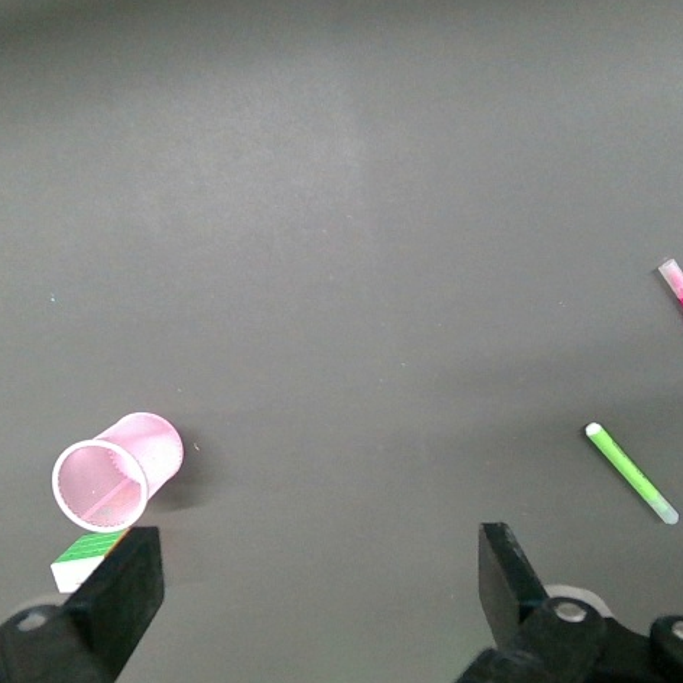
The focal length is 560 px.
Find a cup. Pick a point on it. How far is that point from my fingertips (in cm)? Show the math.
Where the fingertips would meet: pixel (322, 562), depth: about 16.4 cm
Cup: pixel (107, 475), depth: about 54.8 cm
Ahead = object depth - fingertip depth = 54.8 - 16.4 = 38.4 cm
Right of the fingertips: about -23.5 cm
Down from the fingertips: about 6.0 cm
Total distance = sqrt(ahead^2 + right^2 + down^2) = sqrt(38.4^2 + (-23.5)^2 + 6.0^2) = 45.4 cm
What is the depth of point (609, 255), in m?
0.515
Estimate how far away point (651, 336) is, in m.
0.527
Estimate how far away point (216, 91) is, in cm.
51.6
